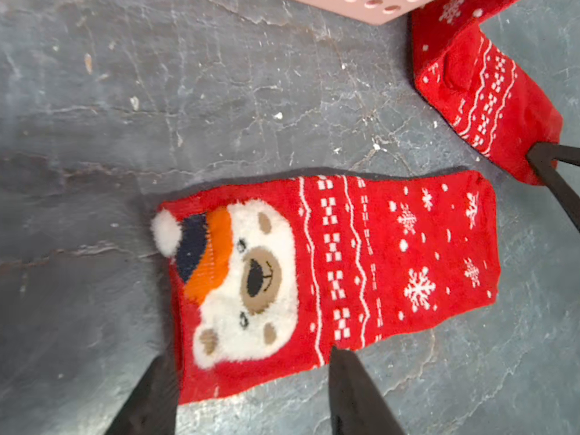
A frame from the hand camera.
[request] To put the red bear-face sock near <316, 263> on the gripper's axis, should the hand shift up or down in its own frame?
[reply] Move the gripper down.
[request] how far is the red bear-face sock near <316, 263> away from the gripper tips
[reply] 9.8 cm in a straight line.
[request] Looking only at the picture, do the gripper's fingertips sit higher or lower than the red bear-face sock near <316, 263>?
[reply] In the picture, the gripper's fingertips appear lower than the red bear-face sock near <316, 263>.
